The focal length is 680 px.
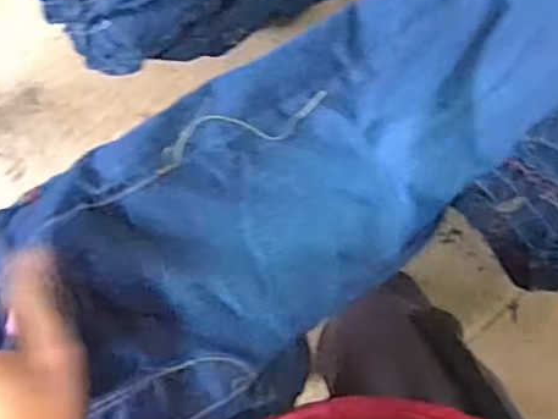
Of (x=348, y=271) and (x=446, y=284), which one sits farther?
(x=446, y=284)

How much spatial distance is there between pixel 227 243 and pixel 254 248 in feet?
0.063

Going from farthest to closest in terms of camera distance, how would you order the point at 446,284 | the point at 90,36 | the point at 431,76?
the point at 446,284 > the point at 90,36 > the point at 431,76

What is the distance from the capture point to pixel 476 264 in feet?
4.873

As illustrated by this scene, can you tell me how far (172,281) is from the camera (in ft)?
1.602

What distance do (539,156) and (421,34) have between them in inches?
11.52

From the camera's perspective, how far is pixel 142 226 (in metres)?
0.481

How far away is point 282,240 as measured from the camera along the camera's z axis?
49.7cm

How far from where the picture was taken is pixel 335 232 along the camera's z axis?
1.647ft

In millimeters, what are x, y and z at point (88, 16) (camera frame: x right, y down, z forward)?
(-239, -246, 869)

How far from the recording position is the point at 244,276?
0.495m

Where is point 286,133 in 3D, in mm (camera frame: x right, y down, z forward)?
(6, -56, 493)

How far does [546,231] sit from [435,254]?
66.4 cm

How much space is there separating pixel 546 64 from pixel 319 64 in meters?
0.160

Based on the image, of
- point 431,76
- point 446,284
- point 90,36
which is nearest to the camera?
point 431,76

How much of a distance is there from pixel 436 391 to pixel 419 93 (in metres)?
0.292

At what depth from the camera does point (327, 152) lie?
0.495 metres

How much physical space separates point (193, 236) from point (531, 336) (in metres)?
1.312

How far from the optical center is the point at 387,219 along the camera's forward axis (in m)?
0.499

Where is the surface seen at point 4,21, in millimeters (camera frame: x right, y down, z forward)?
(-526, -366, 1341)

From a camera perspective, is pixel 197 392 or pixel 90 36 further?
pixel 90 36

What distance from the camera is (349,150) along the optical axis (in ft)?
1.619

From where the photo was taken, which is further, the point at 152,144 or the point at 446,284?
the point at 446,284
